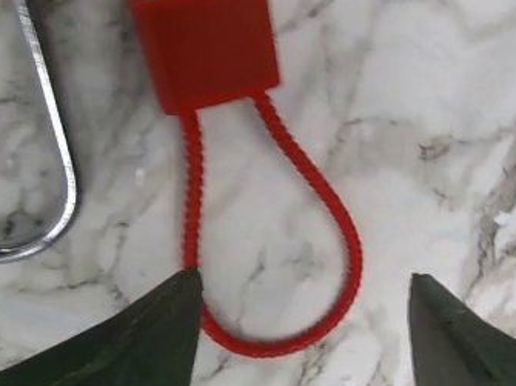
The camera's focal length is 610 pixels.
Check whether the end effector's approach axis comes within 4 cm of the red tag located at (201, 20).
nope

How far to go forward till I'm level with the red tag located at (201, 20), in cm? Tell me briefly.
Looks like 4.7 cm.

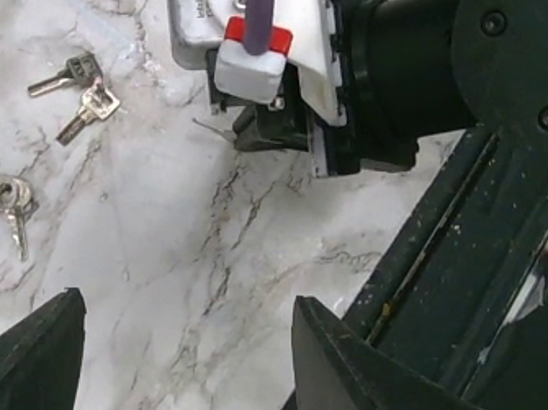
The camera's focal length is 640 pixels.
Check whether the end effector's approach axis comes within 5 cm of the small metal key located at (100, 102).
nope

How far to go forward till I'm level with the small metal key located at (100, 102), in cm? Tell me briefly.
Looks like 20.1 cm.

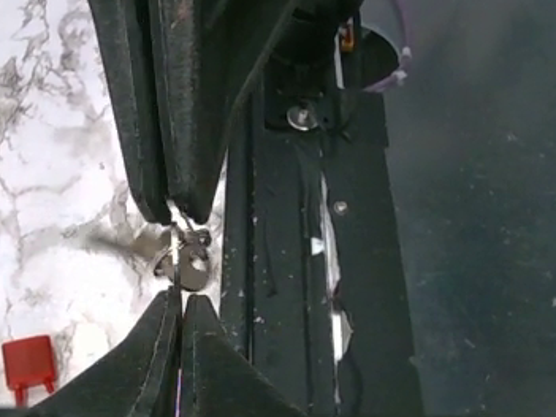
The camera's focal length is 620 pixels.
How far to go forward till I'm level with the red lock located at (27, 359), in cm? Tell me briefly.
Looks like 12.4 cm.

